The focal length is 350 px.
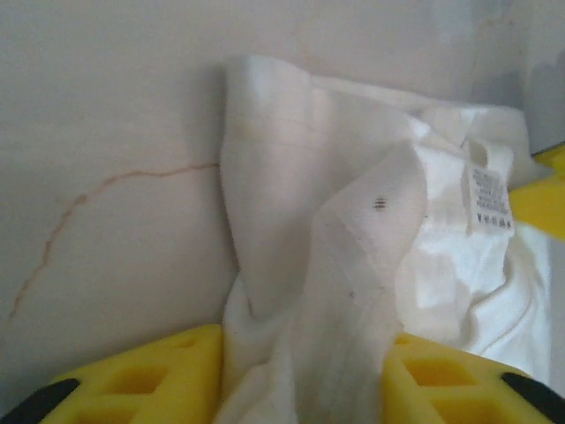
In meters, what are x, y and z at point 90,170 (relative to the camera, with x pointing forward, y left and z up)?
(0.075, 0.042, 0.009)

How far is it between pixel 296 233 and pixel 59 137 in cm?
5.7

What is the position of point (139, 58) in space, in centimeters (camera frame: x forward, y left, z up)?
(8.1, 3.4, 3.6)

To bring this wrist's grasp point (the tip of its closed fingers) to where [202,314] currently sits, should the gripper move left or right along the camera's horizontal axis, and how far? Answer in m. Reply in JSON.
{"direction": "left", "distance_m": 0.023}

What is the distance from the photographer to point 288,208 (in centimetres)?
8.9

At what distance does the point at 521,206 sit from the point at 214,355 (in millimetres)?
172

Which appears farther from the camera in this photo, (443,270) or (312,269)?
(443,270)

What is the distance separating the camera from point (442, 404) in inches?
2.30

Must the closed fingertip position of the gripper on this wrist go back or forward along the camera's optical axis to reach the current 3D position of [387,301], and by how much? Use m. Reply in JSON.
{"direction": "back", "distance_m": 0.023}

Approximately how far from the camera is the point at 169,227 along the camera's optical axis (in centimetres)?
8.6

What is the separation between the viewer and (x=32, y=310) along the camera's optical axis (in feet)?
0.22

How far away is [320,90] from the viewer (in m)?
0.11

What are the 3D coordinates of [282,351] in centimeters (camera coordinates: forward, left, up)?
(7.0, 0.0, -2.8)

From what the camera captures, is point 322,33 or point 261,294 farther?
point 322,33

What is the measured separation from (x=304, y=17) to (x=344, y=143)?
0.04m

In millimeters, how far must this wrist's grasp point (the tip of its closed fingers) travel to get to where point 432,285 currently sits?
60

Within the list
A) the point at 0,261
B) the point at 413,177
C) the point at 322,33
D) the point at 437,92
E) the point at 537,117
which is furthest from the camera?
the point at 537,117

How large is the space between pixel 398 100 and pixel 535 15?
231mm

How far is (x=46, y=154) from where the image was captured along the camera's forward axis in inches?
2.75

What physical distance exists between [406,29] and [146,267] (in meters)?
0.15

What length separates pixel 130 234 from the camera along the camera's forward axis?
80mm

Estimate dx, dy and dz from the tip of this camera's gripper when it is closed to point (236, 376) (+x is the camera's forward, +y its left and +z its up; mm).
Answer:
(-14, 12, -3)

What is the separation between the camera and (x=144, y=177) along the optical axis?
0.08 m

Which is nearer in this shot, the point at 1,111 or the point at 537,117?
the point at 1,111

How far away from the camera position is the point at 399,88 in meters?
0.15

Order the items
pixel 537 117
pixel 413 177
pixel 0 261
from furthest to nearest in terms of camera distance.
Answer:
pixel 537 117, pixel 413 177, pixel 0 261

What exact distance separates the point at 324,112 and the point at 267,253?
50 mm
